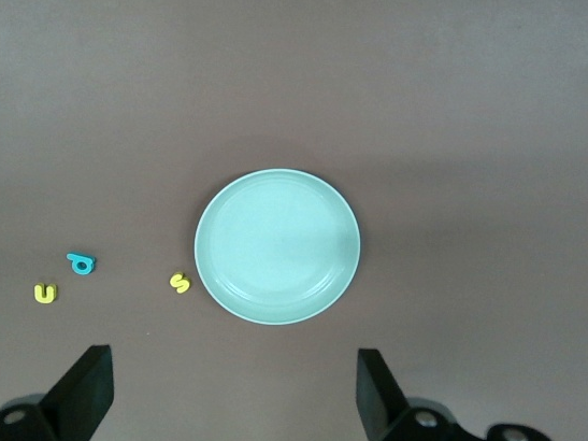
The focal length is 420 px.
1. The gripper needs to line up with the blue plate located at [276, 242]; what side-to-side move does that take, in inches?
1.1 right
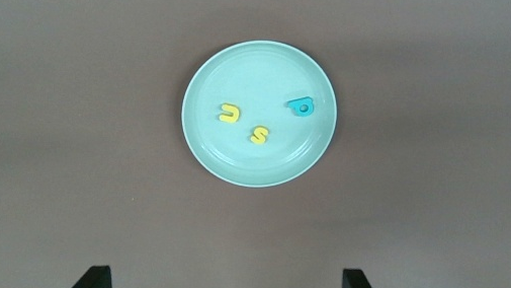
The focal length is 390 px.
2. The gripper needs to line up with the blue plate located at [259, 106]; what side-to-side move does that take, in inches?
0.7 right
